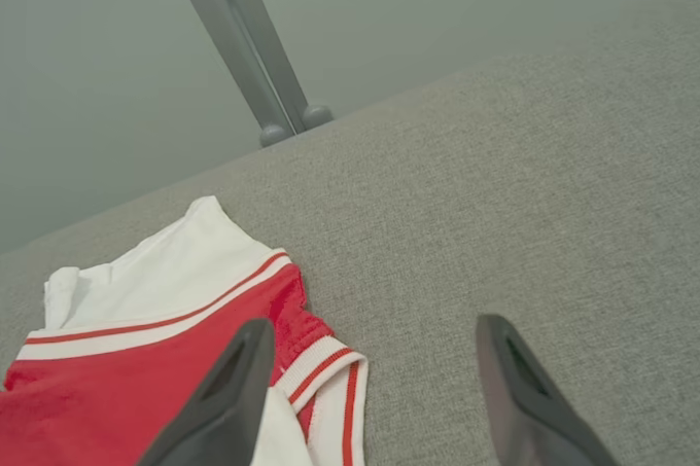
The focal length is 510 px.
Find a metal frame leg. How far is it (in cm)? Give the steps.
Pixel: (232, 25)
Edge pixels: (210, 37), (266, 8)
Apparent size = √((266 − 210)² + (37 − 8)²) = 63 px
Real size ≈ 7.5 cm
Depth = focal length × real size / apparent size = 510 × 7.5 / 63 = 60.7 cm
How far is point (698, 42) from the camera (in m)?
0.300
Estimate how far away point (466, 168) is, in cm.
28.0
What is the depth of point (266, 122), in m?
0.691
